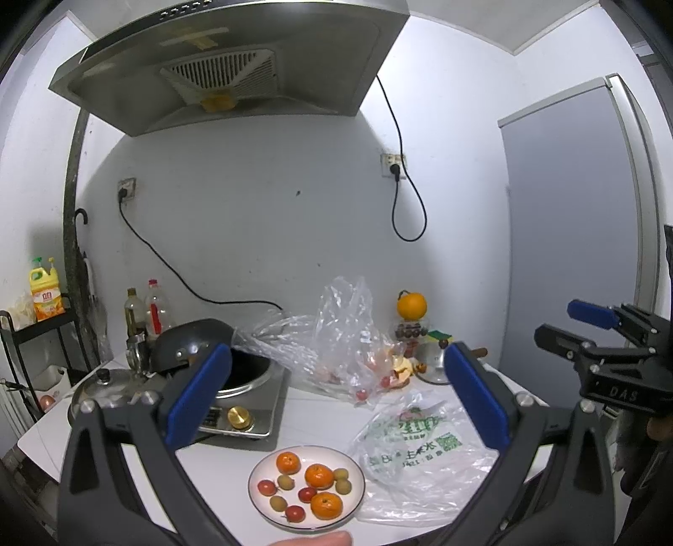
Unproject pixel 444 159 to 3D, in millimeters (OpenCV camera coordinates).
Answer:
(420, -430, 863)

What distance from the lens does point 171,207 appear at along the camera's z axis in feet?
2.452

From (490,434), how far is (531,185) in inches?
32.65

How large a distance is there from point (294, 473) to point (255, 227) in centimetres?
69.8

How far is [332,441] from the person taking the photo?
0.424 meters

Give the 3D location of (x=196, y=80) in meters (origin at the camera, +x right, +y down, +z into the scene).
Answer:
(-0.390, -0.538, 0.494)

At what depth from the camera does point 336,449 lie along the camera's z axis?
40.1cm

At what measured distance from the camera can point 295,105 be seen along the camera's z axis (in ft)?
2.456

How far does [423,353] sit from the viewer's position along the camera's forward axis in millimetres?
643

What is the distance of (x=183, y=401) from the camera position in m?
0.068

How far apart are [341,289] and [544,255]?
0.617 metres

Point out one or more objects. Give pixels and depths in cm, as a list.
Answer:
- white counter (320, 424): 47.9 cm

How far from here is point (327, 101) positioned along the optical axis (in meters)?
0.719

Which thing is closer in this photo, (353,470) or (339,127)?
(353,470)

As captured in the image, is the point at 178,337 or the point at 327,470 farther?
the point at 178,337

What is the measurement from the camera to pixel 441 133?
852mm

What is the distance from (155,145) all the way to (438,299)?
1.227 m

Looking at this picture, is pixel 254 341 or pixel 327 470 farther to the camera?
pixel 254 341
